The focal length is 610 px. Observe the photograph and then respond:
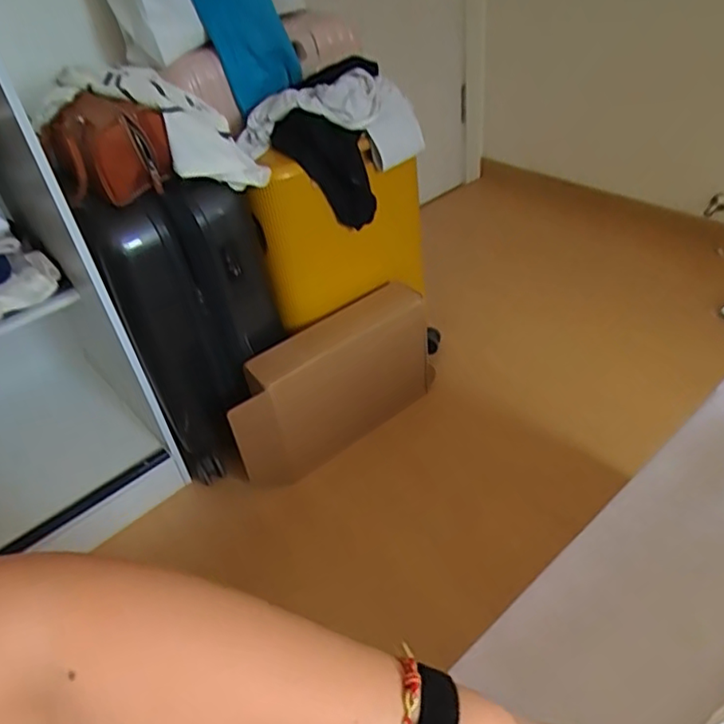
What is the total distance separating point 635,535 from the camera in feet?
1.804

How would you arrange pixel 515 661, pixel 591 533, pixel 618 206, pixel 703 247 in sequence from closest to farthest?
pixel 515 661
pixel 591 533
pixel 703 247
pixel 618 206

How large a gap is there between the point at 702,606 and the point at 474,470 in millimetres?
740

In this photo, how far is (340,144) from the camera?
0.954 m

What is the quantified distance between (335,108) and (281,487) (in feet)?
2.236

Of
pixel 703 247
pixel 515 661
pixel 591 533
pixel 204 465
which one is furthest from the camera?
pixel 703 247

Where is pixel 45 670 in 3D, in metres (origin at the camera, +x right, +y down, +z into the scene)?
(-0.124, 0.121, 0.238)

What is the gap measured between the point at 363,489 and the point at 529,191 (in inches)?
44.68

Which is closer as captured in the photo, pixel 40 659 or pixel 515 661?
pixel 40 659

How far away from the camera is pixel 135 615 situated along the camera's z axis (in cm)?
26.7

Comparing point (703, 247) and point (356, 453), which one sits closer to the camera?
point (356, 453)

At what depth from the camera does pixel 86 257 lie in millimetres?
1037

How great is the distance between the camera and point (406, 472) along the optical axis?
1.210m

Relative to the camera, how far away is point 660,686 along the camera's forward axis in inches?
17.51

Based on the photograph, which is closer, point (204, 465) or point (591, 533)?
point (591, 533)

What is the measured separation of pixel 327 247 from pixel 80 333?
0.448m

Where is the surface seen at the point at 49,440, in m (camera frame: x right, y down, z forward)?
(-0.565, 0.142, 1.098)

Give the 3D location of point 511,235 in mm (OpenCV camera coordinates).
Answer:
(449, -380, 1827)

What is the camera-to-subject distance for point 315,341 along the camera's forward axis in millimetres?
1056

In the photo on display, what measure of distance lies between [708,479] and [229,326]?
0.727 meters

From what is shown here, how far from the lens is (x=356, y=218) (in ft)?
3.375

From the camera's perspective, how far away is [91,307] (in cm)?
102.8

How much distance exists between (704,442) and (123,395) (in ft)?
3.124
